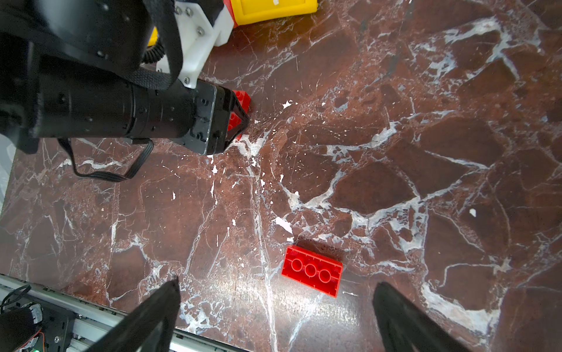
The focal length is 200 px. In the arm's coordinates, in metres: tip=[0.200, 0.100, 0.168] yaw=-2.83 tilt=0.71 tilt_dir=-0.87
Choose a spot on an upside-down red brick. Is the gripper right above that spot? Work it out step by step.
Upside-down red brick: pixel (311, 271)
Where the gripper would land: (316, 245)
Offset right in the image ≈ -0.004 m
Offset up in the image ≈ -0.025 m
Image right, in the arm's axes = (cos(yaw), sin(yaw)) = (cos(-2.83), sin(-2.83)) = (-0.952, -0.307)
Image up, in the arm's axes = (-sin(yaw), cos(yaw)) = (0.307, -0.952)
Move = offset right × image right + offset up × image up = -0.004 × (-0.952, -0.307) + (-0.025) × (0.307, -0.952) = (-0.004, 0.025) m
Goal = tip + move = (0.200, 0.100) + (-0.004, 0.025) = (0.196, 0.125) m
Distance to move = √((-0.004)² + 0.025²) = 0.025 m
Lined up (within 0.02 m)? 0.025 ≥ 0.02, so no
